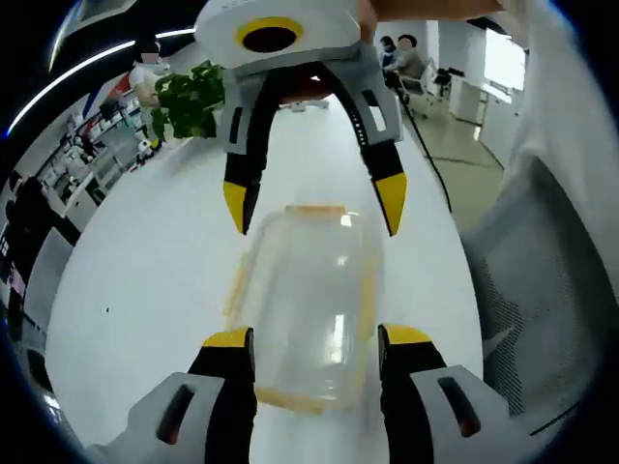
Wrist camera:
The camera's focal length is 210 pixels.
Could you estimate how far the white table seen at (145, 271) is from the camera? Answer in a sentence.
It's about 26.9 cm away.
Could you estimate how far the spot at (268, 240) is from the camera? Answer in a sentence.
It's about 28.1 cm away.
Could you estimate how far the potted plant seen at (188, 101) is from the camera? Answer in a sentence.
It's about 37.6 cm away.
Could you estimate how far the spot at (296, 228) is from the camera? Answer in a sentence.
It's about 28.8 cm away.
